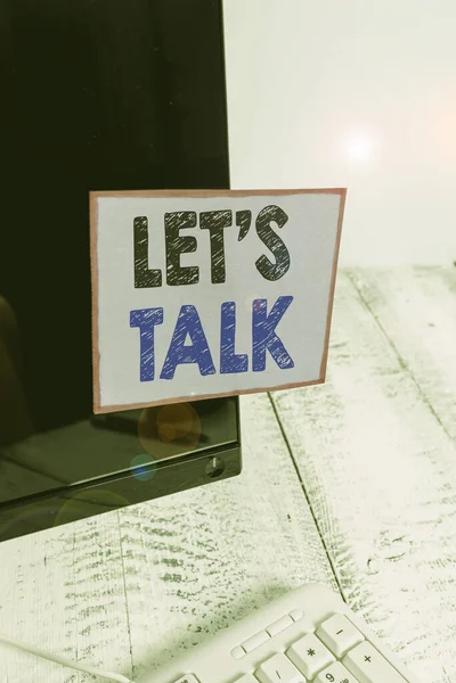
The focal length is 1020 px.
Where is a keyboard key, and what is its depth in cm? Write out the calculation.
Position in the image: (310, 655)
Edge pixels: (293, 643), (327, 665)
Size in pixels = √((327 - 293)² + (665 - 643)²) = 40 px
Real size ≈ 1.5 cm
Distance = focal length · real size / size in pixels = 1020 · 1.5 / 40 = 38.2 cm
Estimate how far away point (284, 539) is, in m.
0.45
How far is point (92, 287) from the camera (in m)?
0.38
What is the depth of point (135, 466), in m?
0.43
